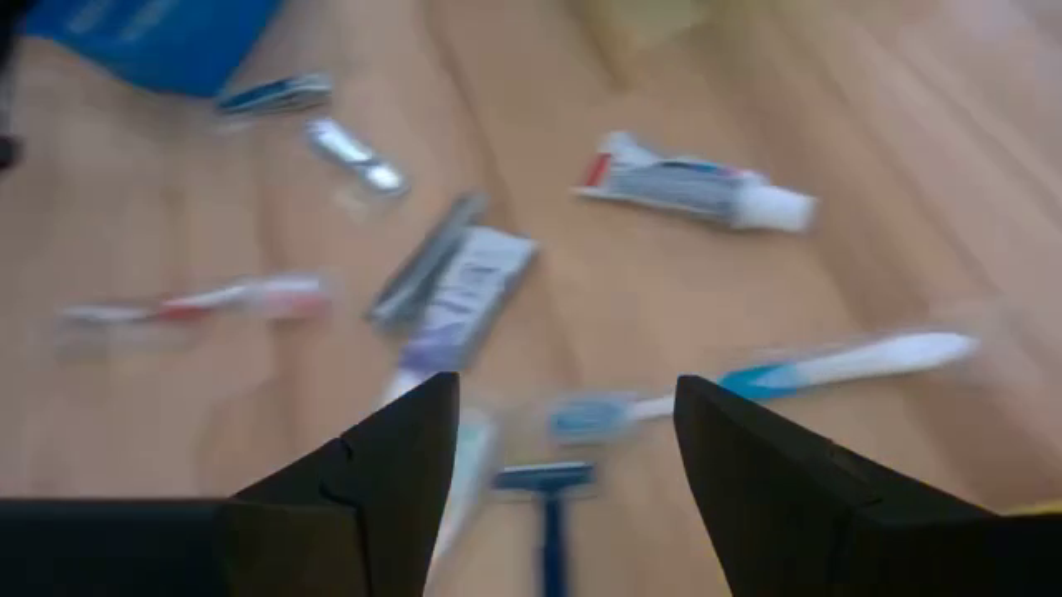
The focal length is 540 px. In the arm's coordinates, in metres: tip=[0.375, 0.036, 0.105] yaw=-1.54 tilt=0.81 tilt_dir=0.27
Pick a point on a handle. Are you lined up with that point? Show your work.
Handle: at (555, 558)
Going straight down, the gripper lands at: (624, 465)
Offset right in the picture ≈ -0.028 m
Offset up in the picture ≈ -0.033 m
Picture right, in the arm's axes = (cos(yaw), sin(yaw)) = (cos(-1.54), sin(-1.54)) = (0.031, -1.000)
Picture up, in the arm's axes = (-sin(yaw), cos(yaw)) = (1.000, 0.031)
Move = offset right × picture right + offset up × picture up = -0.028 × (0.031, -1.000) + (-0.033) × (1.000, 0.031) = (-0.034, 0.027) m
Target = tip + move = (0.375, 0.036) + (-0.034, 0.027) = (0.341, 0.063) m
Length of the move = √((-0.034)² + 0.027²) = 0.043 m
Lined up (within 0.02 m)? 0.043 ≥ 0.02, so no
